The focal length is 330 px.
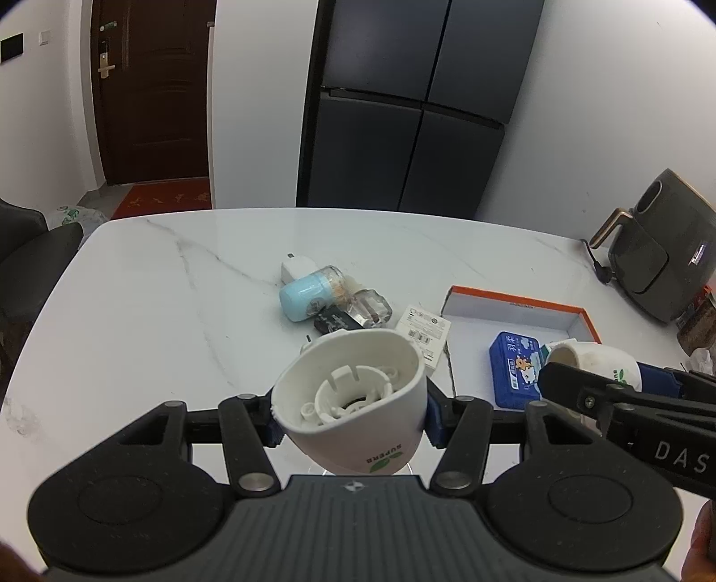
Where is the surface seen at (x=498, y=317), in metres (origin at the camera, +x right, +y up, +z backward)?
(0.191, -0.013, -0.427)

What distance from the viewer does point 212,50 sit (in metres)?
0.793

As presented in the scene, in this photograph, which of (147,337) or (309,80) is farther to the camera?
(309,80)

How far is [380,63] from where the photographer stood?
96.5 centimetres

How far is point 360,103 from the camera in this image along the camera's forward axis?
1.065 meters

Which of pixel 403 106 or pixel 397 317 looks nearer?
pixel 397 317

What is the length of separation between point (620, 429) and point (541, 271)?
0.549 meters

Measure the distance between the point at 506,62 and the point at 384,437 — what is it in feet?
4.853

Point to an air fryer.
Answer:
[662,259]

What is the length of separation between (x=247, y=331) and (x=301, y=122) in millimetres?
1000

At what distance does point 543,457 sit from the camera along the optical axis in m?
0.062

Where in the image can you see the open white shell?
(354, 403)

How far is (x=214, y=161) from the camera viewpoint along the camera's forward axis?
43.22 inches

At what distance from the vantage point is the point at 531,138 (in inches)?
44.27

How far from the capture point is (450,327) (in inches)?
14.88

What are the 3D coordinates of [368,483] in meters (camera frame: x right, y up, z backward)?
(0.002, -0.035, -0.060)

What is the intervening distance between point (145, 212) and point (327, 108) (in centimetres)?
130.9

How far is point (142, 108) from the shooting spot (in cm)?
150.1

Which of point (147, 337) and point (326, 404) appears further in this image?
point (147, 337)
